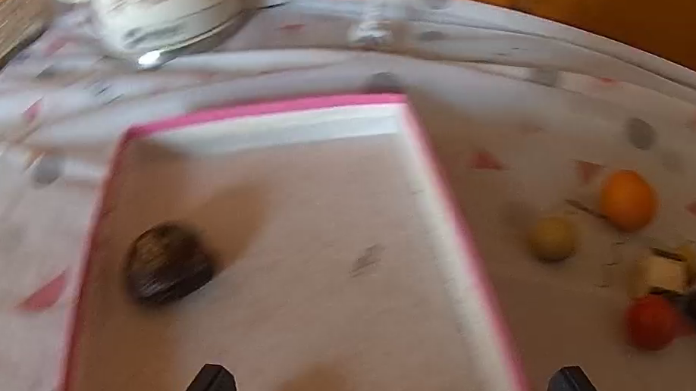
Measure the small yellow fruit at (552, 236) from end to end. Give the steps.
True size ~ 2.6 cm
Endpoints: (552, 215), (552, 261)
Size in the image = 261 - 215 = 46 px
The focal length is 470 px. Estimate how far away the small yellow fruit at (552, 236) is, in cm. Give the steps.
Depth = focal length * true size / size in the image = 470 * 2.6 / 46 = 26.6 cm
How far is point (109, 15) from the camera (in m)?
0.334
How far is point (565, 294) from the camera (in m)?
0.247
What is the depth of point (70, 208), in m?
0.255
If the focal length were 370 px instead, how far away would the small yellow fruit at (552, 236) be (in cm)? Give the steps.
Depth = focal length * true size / size in the image = 370 * 2.6 / 46 = 20.9 cm
